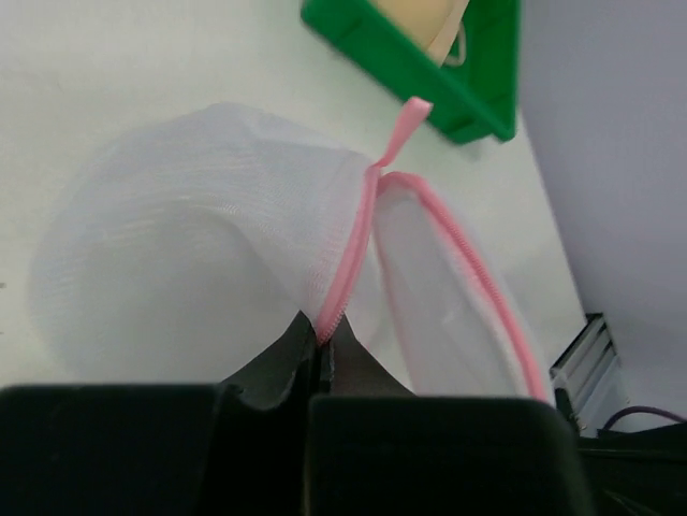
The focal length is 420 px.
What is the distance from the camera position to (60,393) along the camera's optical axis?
34mm

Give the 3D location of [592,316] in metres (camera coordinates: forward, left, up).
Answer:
(0.638, -0.383, -0.085)

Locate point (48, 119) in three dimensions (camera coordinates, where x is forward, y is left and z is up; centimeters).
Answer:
(22.5, 15.9, 7.6)

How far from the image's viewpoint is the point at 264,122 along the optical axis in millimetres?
309

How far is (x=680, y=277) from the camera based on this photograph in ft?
1.81

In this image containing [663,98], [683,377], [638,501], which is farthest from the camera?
[683,377]

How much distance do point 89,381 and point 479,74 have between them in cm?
48.5

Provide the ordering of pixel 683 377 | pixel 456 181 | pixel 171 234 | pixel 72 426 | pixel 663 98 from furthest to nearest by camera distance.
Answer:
pixel 683 377, pixel 663 98, pixel 456 181, pixel 171 234, pixel 72 426

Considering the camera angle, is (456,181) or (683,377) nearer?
(456,181)

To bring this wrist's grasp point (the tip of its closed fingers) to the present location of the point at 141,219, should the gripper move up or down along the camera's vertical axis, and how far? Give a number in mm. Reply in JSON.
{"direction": "up", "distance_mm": 41}

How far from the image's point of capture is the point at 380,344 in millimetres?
347

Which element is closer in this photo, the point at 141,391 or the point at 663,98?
the point at 141,391

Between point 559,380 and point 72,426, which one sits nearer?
point 72,426

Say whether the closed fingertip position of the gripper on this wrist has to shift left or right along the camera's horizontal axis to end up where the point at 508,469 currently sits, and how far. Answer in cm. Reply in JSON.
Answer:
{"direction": "right", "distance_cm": 1.8}

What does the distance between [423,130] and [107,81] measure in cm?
29.2

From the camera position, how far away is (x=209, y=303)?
24.9 cm

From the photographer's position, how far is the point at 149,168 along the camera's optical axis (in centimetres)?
24.3

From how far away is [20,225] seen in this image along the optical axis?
210mm

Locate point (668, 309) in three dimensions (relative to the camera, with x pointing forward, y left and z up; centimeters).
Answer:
(57.3, -45.0, -6.6)

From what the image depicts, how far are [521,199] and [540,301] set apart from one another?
133 mm

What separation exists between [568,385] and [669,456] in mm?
423

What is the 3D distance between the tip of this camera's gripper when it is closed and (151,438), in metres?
0.12

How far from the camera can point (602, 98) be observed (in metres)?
0.55

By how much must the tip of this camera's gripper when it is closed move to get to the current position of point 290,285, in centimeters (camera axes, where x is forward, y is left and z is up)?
(13.5, 2.9, 0.1)

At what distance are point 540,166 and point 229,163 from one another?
52.5 cm

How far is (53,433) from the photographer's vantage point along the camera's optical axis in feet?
0.10
